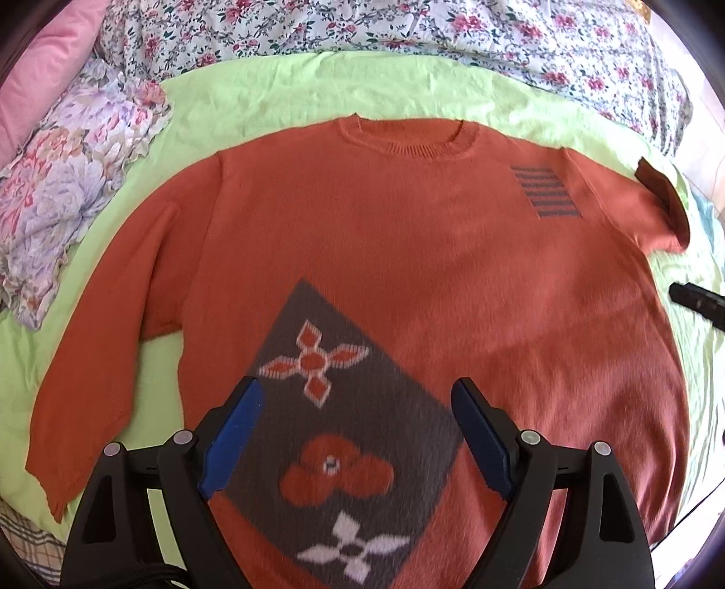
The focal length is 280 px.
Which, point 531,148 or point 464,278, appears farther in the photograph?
point 531,148

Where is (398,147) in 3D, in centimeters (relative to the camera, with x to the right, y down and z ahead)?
(4.4, -17.1, 27.0)

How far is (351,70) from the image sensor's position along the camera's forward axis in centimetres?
29.9

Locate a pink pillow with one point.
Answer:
[36, 68]

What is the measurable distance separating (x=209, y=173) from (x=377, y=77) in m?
0.27

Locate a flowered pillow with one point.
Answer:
(68, 190)

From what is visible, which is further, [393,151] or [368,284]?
[393,151]

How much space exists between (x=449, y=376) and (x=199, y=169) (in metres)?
0.31

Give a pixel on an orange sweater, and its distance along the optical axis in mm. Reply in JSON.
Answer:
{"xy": [408, 253], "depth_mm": 214}

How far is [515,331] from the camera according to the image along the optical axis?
184mm

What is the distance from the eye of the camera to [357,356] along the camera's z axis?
179 millimetres

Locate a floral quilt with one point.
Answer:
(453, 32)

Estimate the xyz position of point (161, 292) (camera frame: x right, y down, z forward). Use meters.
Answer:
(-0.176, -0.009, 0.204)

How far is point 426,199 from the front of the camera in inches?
9.45

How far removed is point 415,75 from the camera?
11.54 inches

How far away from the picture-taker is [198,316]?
19.3cm

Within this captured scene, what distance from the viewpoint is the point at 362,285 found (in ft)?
0.67

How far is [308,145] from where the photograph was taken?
10.62 inches

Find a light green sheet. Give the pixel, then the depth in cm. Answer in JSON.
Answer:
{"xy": [271, 91], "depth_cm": 30.2}

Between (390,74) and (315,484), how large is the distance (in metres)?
0.47

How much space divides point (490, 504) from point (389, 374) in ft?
0.37

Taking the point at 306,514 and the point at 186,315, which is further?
the point at 186,315
